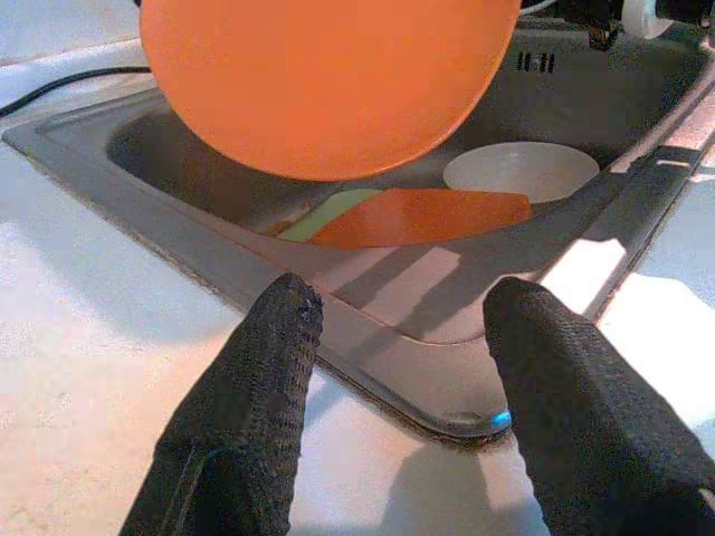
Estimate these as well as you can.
Which is farther from the spot the photo was taken from, the surface at (x=648, y=504) or the surface at (x=566, y=209)?
(A) the surface at (x=648, y=504) (B) the surface at (x=566, y=209)
(B) the surface at (x=566, y=209)
What's the camera's distance to the surface at (x=635, y=273)?
(A) 7.1 cm (B) 15.2 cm (C) 32.6 cm
(B) 15.2 cm
Say the depth of the surface at (x=629, y=400).
(A) 2.8 cm (B) 6.1 cm (C) 1.3 cm
(B) 6.1 cm
Which of these is closer to the viewer: the surface at (x=60, y=122) or the surface at (x=59, y=176)?
(A) the surface at (x=59, y=176) (B) the surface at (x=60, y=122)
(A) the surface at (x=59, y=176)
Need depth of the surface at (x=196, y=418) from the camera.
(A) 6.2 cm (B) 3.0 cm (C) 1.5 cm
(A) 6.2 cm
how far away is the surface at (x=196, y=418) from the surface at (x=59, y=176)
(A) 25.7 cm (B) 16.2 cm
(A) 25.7 cm
